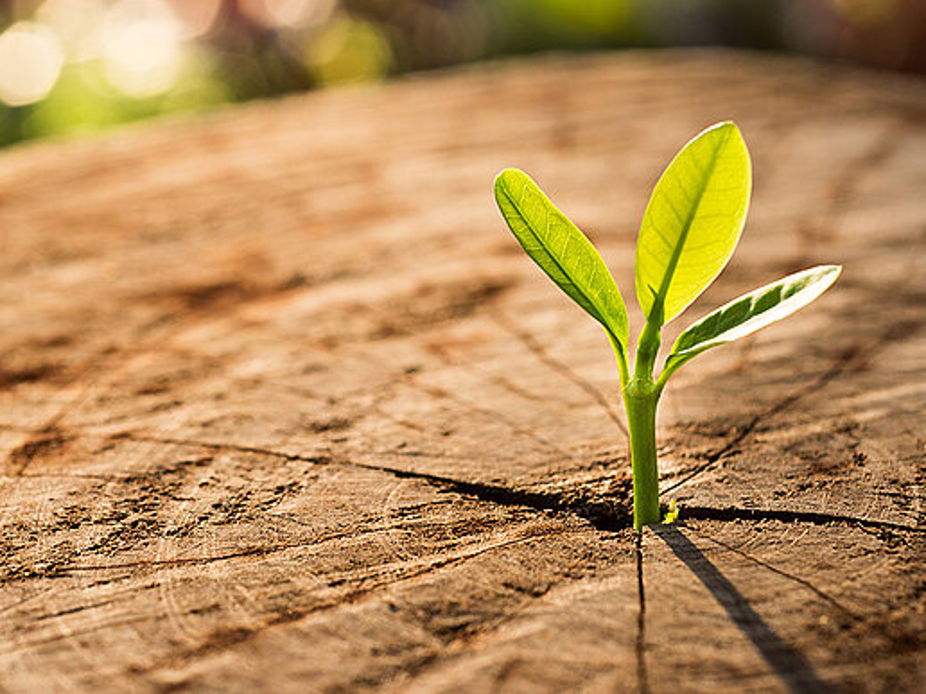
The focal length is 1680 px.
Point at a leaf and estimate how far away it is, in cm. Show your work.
Position in the image: (691, 221)
Edge pixels: (652, 323), (731, 122)
Size in pixels = √((731 - 652)² + (323 - 122)²) = 216 px
Actual size ≈ 3.3 cm
Distance = focal length · actual size / size in pixels = 1680 · 3.3 / 216 = 25.7 cm
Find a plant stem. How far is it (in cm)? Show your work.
Position in the image: (643, 427)
Edge pixels: (643, 526), (645, 325)
Size in pixels = √((645 - 643)² + (526 - 325)²) = 201 px
Actual size ≈ 3.1 cm
Distance = focal length · actual size / size in pixels = 1680 · 3.1 / 201 = 25.9 cm
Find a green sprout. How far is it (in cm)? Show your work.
Position in the image: (661, 277)
Edge pixels: (639, 528), (682, 147)
Size in pixels = √((682 - 639)² + (528 - 147)²) = 383 px
Actual size ≈ 5.9 cm
Distance = focal length · actual size / size in pixels = 1680 · 5.9 / 383 = 25.9 cm
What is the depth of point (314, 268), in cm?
36.6
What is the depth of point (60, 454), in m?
0.29
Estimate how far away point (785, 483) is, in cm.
26.9
